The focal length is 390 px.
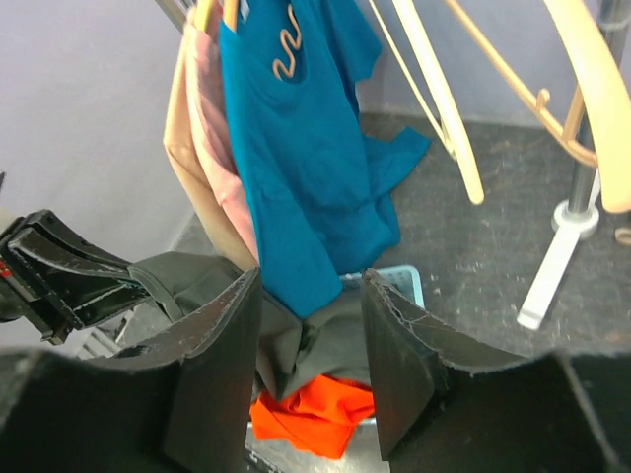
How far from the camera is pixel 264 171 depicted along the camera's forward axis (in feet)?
1.205

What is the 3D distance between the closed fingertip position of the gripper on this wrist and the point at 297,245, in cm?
28.4

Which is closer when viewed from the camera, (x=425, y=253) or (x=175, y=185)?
(x=425, y=253)

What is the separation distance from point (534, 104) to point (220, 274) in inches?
12.77

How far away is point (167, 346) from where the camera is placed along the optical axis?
0.078 meters

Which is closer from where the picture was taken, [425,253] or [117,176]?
[425,253]

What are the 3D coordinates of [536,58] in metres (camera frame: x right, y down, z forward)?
(0.338, -0.274, 0.582)

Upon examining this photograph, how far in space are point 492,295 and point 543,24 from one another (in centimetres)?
39.3

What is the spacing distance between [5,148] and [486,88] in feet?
2.795

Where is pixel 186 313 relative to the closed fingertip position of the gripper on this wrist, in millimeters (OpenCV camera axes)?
(-116, 53, 201)

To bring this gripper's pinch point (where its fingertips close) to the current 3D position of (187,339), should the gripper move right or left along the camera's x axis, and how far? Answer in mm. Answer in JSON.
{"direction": "left", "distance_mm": 26}

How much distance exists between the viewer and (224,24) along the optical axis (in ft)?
1.119

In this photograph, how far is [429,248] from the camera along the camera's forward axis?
0.655m

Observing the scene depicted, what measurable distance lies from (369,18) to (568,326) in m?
0.581

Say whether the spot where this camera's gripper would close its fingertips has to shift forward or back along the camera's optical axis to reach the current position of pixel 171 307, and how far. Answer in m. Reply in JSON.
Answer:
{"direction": "forward", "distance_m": 0.193}

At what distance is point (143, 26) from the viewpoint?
0.803 metres

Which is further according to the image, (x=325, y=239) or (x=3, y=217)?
(x=325, y=239)

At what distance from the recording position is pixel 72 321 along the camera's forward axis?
12.92 inches

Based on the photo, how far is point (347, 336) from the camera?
507 millimetres

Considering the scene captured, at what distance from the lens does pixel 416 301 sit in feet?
1.762

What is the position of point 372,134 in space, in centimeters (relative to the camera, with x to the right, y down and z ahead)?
(12.3, -22.3, 83.1)

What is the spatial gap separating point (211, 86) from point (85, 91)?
0.550 meters

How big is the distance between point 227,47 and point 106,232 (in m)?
0.660

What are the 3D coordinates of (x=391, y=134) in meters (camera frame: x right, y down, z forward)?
(0.161, -0.217, 0.808)

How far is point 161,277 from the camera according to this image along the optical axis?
352mm

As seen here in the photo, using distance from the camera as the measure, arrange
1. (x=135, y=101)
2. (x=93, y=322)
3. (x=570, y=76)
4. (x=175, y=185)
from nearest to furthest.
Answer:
(x=93, y=322)
(x=570, y=76)
(x=135, y=101)
(x=175, y=185)

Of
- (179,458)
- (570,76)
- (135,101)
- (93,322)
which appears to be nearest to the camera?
(179,458)
